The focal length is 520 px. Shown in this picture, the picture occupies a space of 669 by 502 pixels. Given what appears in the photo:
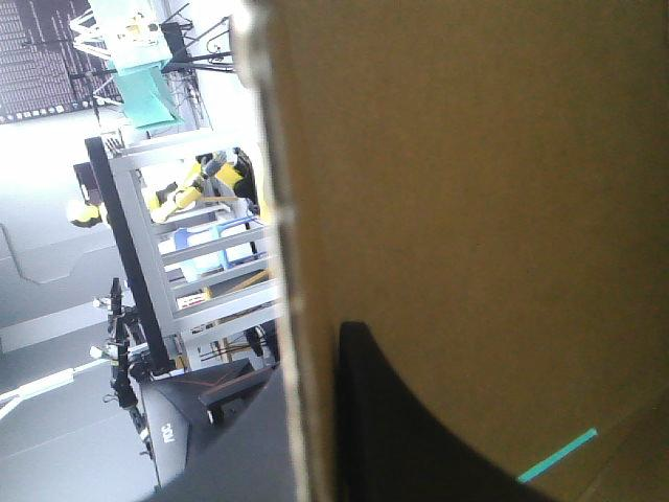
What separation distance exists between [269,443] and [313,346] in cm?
3.2

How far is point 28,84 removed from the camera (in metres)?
4.29

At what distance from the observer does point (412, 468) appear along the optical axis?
0.07 metres

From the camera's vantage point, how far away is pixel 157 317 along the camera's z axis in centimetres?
181.9

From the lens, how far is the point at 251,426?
76mm

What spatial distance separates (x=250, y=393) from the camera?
4.866 feet

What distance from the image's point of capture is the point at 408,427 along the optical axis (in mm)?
75

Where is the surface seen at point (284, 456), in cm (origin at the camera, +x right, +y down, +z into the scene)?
(-0.6, 3.0, 6.8)

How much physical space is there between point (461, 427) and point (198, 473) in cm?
12.4

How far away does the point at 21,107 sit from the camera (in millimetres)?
4301

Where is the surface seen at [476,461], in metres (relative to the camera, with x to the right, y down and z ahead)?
(0.019, 0.030, 0.067)

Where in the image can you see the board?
[470, 189]

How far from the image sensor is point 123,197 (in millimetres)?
1710

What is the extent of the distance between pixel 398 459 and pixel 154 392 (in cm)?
183.0
